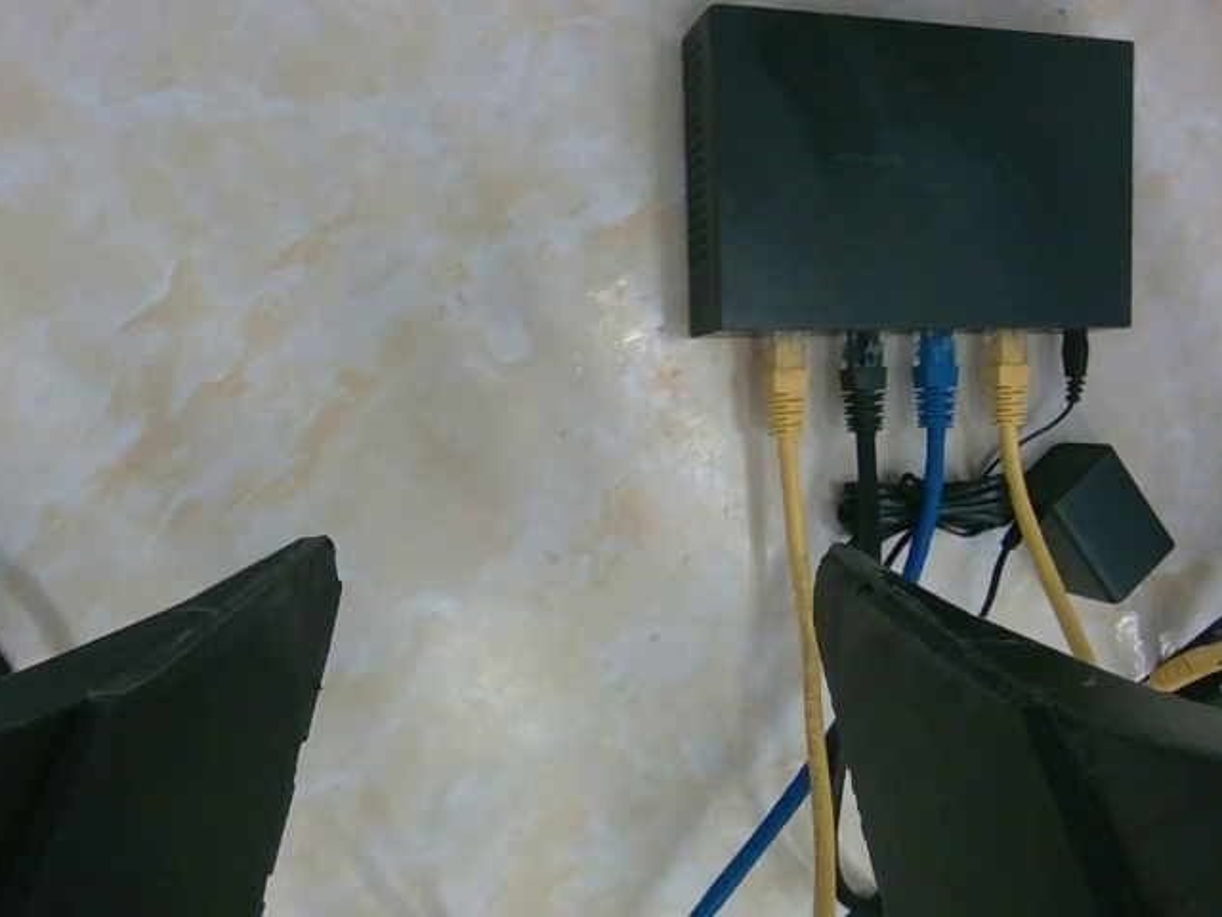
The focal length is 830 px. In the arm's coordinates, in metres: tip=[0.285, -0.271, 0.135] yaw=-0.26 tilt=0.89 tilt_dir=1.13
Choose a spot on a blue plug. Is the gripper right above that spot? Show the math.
Blue plug: pixel (936, 379)
Spot straight below the gripper: (482, 518)
Gap right in the image ≈ 0.153 m
Gap up in the image ≈ 0.048 m
Image right, in the arm's axes = (cos(yaw), sin(yaw)) = (cos(-0.26), sin(-0.26)) = (0.966, -0.257)
Image up, in the arm's axes = (-sin(yaw), cos(yaw)) = (0.257, 0.966)
Move = gap right × image right + gap up × image up = 0.153 × (0.966, -0.257) + 0.048 × (0.257, 0.966) = (0.160, 0.007) m
Target = tip + move = (0.285, -0.271) + (0.160, 0.007) = (0.445, -0.264) m
Distance to move = √(0.160² + 0.007²) = 0.160 m
Lined up (within 0.02 m)? 0.160 ≥ 0.02, so no
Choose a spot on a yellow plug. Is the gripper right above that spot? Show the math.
Yellow plug: pixel (783, 383)
Spot straight below the gripper: (482, 518)
Gap right in the image ≈ 0.096 m
Gap up in the image ≈ 0.045 m
Image right, in the arm's axes = (cos(yaw), sin(yaw)) = (cos(-0.26), sin(-0.26)) = (0.966, -0.257)
Image up, in the arm's axes = (-sin(yaw), cos(yaw)) = (0.257, 0.966)
Move = gap right × image right + gap up × image up = 0.096 × (0.966, -0.257) + 0.045 × (0.257, 0.966) = (0.104, 0.019) m
Target = tip + move = (0.285, -0.271) + (0.104, 0.019) = (0.389, -0.252) m
Distance to move = √(0.104² + 0.019²) = 0.106 m
Lined up (within 0.02 m)? 0.106 ≥ 0.02, so no
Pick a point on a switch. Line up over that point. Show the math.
Switch: pixel (909, 172)
Spot straight below the gripper: (482, 518)
Gap right in the image ≈ 0.134 m
Gap up in the image ≈ 0.113 m
Image right, in the arm's axes = (cos(yaw), sin(yaw)) = (cos(-0.26), sin(-0.26)) = (0.966, -0.257)
Image up, in the arm's axes = (-sin(yaw), cos(yaw)) = (0.257, 0.966)
Move = gap right × image right + gap up × image up = 0.134 × (0.966, -0.257) + 0.113 × (0.257, 0.966) = (0.158, 0.075) m
Target = tip + move = (0.285, -0.271) + (0.158, 0.075) = (0.443, -0.196) m
Distance to move = √(0.158² + 0.075²) = 0.175 m
Already lined up (within 0.02 m)? 0.175 ≥ 0.02, so no
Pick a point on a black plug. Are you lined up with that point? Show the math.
Black plug: pixel (862, 386)
Spot straight below the gripper: (482, 518)
Gap right in the image ≈ 0.125 m
Gap up in the image ≈ 0.045 m
Image right, in the arm's axes = (cos(yaw), sin(yaw)) = (cos(-0.26), sin(-0.26)) = (0.966, -0.257)
Image up, in the arm's axes = (-sin(yaw), cos(yaw)) = (0.257, 0.966)
Move = gap right × image right + gap up × image up = 0.125 × (0.966, -0.257) + 0.045 × (0.257, 0.966) = (0.132, 0.011) m
Target = tip + move = (0.285, -0.271) + (0.132, 0.011) = (0.417, -0.260) m
Distance to move = √(0.132² + 0.011²) = 0.132 m
Lined up (within 0.02 m)? 0.132 ≥ 0.02, so no
